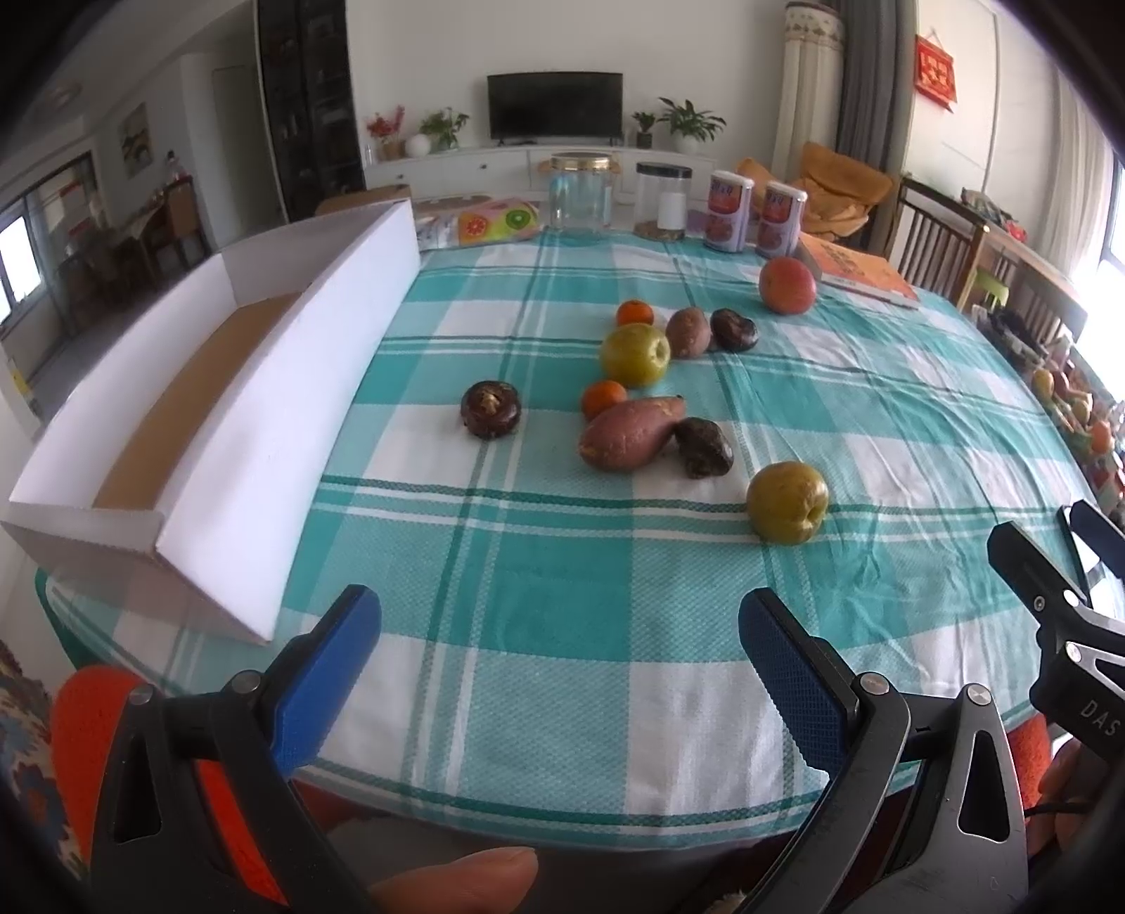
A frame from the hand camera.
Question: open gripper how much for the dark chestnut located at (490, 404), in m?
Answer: 0.040 m

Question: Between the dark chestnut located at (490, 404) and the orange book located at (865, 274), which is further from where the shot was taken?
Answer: the orange book

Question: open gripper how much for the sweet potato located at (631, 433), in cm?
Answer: 4.0 cm

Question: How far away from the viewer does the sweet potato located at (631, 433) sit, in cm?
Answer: 24.7 cm

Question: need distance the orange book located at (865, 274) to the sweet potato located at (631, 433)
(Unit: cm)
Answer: 57.3 cm

